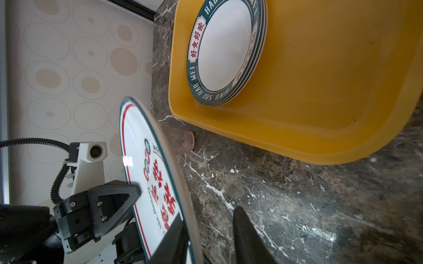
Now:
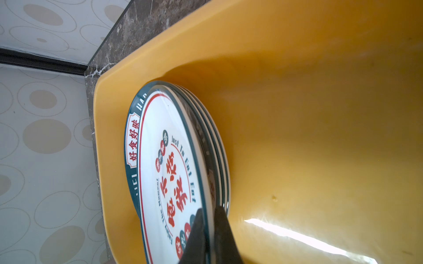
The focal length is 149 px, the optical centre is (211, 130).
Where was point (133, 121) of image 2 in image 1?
[198, 24]
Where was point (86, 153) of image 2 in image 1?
[145, 83]
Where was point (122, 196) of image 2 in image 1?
[181, 83]
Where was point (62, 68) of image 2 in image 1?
[140, 10]
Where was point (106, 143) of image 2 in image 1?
[178, 40]
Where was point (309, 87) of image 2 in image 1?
out of view
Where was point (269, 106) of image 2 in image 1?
out of view
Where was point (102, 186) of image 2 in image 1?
[171, 68]
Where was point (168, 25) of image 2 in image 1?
out of view
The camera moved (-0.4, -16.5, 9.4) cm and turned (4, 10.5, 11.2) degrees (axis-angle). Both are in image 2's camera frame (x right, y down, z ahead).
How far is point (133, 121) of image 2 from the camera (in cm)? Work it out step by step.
Same point in image 1: (198, 24)
Lens distortion: small, but non-square pixels can throw off triangulation
Estimated depth ≈ 21.9 cm
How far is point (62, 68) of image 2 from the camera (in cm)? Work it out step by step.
Same point in image 1: (140, 10)
Lens distortion: small, but non-square pixels can throw off triangulation
Estimated depth ≈ 49.4 cm
